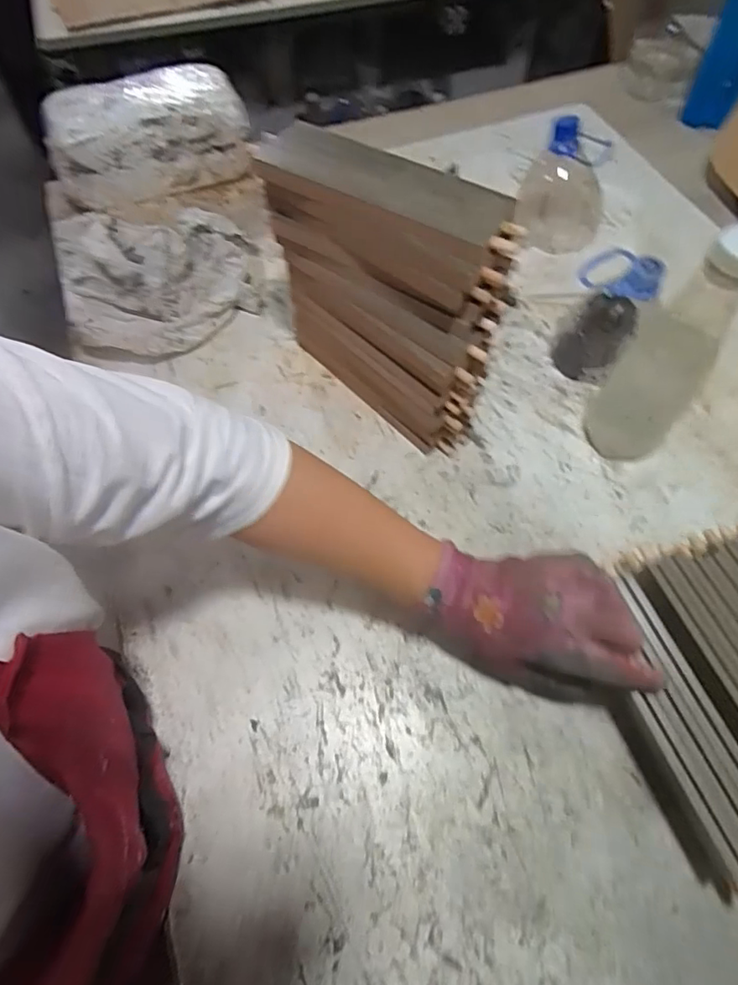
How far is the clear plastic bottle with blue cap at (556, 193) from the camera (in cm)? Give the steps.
Edge pixels: (575, 115), (531, 248)
Actual size ≈ 16.7 cm
Size in the image = sqrt((575 - 531)^2 + (248 - 115)^2) = 140 px
Focal length ≈ 540 px
Distance from the camera = focal length * actual size / size in the image = 540 * 16.7 / 140 = 64.4 cm
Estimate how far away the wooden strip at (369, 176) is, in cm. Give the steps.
Edge pixels: (267, 137), (500, 226)
Actual size ≈ 19.4 cm
Size in the image = sqrt((500 - 267)^2 + (226 - 137)^2) = 249 px
Distance from the camera = focal length * actual size / size in the image = 540 * 19.4 / 249 = 42.1 cm
